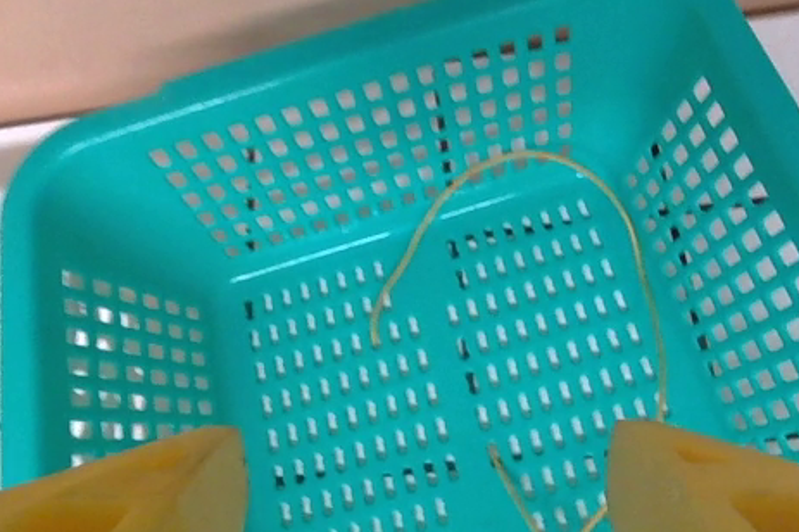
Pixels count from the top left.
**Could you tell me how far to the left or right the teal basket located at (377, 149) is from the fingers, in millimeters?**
16 mm to the left

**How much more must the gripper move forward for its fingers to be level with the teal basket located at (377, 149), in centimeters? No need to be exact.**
19 cm

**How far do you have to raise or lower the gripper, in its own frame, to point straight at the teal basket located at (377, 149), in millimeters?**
31 mm down

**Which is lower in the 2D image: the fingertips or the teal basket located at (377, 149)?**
the fingertips

